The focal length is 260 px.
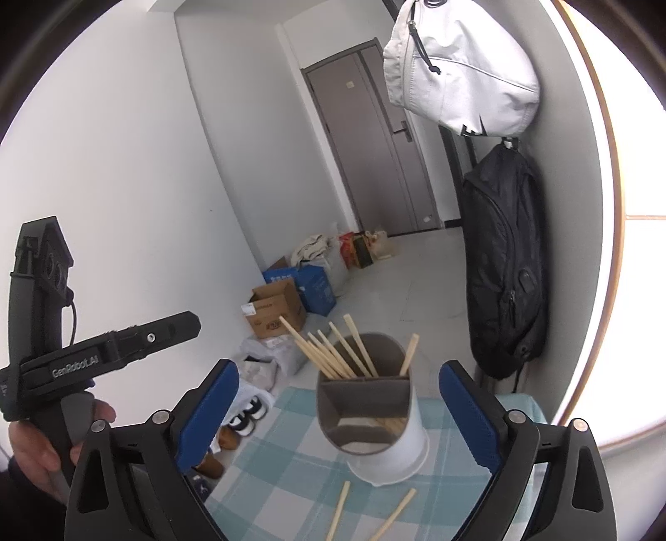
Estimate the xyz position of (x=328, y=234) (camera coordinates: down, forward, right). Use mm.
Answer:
(-492, 2259, -105)

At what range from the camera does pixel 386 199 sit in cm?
241.2

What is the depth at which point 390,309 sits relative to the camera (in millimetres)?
1404

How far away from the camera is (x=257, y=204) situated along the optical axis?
4.915ft

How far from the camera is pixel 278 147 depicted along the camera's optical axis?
5.578 ft

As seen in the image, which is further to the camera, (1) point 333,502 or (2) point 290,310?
(2) point 290,310

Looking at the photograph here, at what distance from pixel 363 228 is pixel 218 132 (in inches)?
70.81

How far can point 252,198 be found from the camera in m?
1.460

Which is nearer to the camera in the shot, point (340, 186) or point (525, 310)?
point (525, 310)

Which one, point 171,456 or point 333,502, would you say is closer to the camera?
point 171,456

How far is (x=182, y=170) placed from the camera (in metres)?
0.997

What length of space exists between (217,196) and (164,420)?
1.393 metres

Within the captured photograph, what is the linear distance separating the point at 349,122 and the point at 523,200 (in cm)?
233.2

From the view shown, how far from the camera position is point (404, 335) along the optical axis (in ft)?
3.833

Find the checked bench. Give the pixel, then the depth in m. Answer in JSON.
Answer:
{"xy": [274, 466], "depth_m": 0.326}

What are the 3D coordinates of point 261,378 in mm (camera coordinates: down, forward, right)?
(416, 1120, -373)

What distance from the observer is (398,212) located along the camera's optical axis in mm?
2434

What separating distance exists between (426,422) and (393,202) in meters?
2.359
